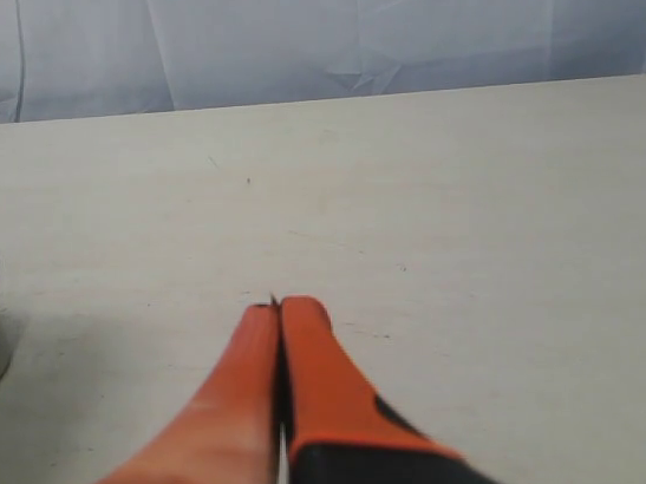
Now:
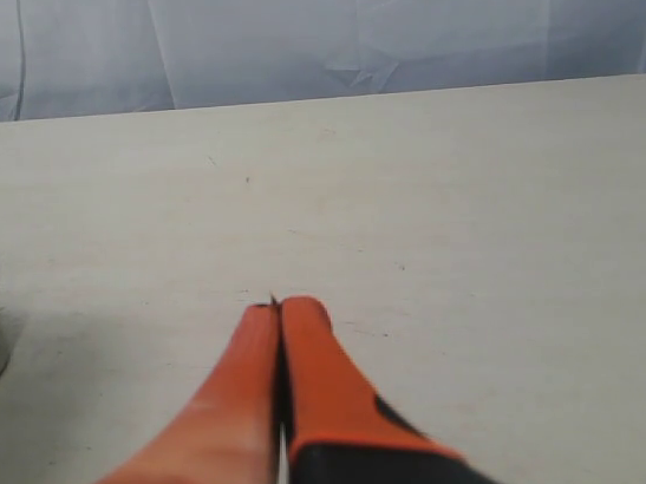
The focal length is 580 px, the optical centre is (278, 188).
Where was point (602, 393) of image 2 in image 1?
[604, 393]
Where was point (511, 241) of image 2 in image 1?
[512, 242]
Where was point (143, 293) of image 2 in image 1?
[144, 295]
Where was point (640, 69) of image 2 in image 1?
[644, 69]
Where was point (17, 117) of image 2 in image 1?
[17, 119]
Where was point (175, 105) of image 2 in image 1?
[175, 108]
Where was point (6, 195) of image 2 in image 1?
[6, 197]
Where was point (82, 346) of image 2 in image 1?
[83, 348]
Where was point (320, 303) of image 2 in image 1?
[320, 304]
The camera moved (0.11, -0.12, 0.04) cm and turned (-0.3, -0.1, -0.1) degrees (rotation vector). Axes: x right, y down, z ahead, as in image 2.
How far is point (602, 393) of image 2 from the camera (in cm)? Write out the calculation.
In image 1: (604, 393)
Lens distortion: small
With the camera's turn undone = (604, 393) rotated by (0.3, 0.1, 0.1) degrees = (604, 390)
Parallax in y = 390 − 393 = -3 px, too small to triangulate
Estimated depth ≈ 31.6 cm
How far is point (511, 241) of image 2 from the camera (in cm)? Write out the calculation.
In image 1: (512, 242)
Lens distortion: small
With the camera's turn undone = (512, 242) rotated by (0.3, 0.1, 0.1) degrees = (513, 239)
Parallax in x = 513 − 511 = 2 px, too small to triangulate
Estimated depth ≈ 43.1 cm
